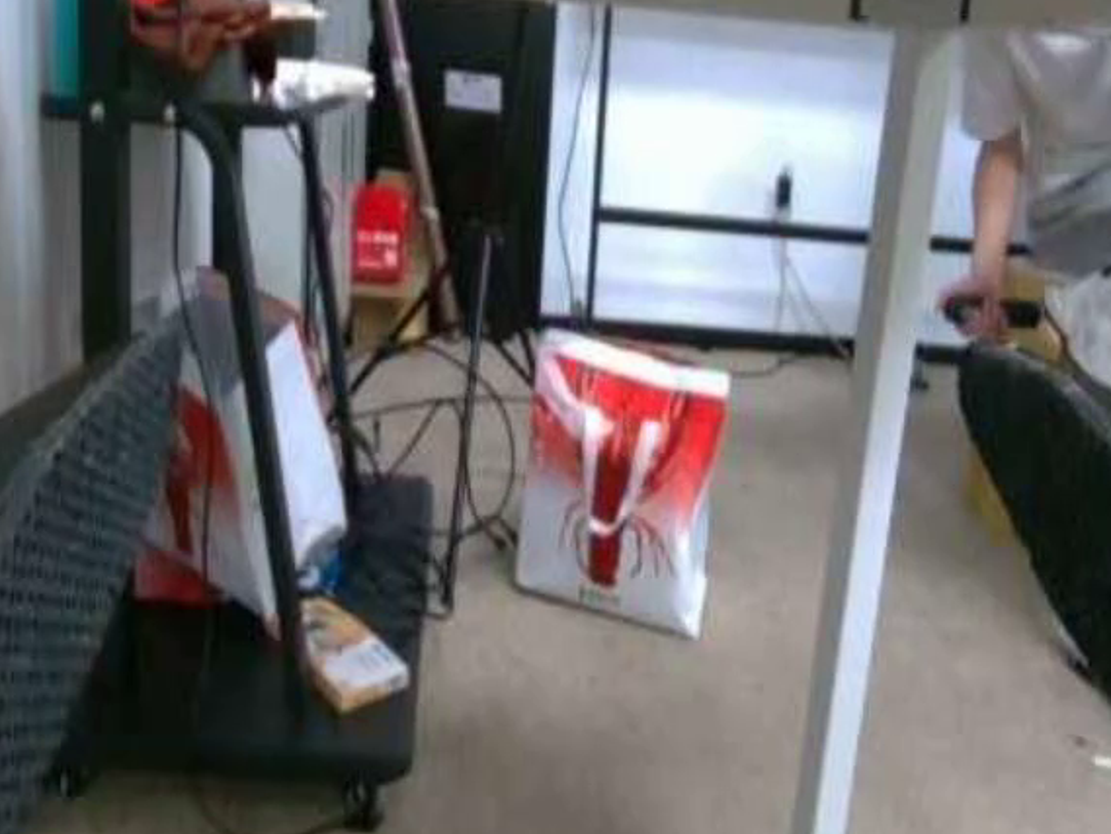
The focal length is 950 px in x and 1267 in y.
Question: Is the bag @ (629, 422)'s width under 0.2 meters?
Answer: No

